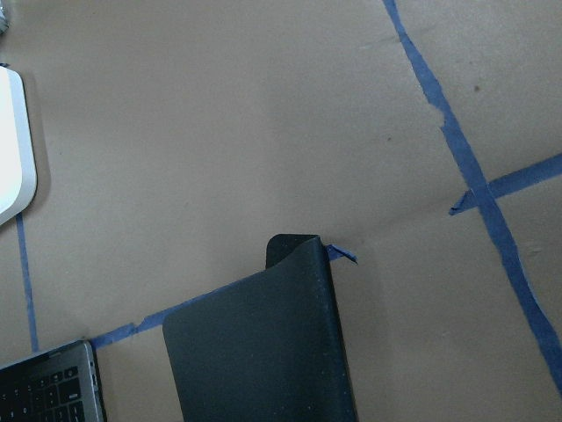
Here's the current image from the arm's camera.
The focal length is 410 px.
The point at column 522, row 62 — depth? 224 millimeters
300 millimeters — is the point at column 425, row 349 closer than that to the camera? Yes
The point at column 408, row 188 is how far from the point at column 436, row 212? 21 millimeters
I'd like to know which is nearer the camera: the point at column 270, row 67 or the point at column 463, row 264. The point at column 463, row 264
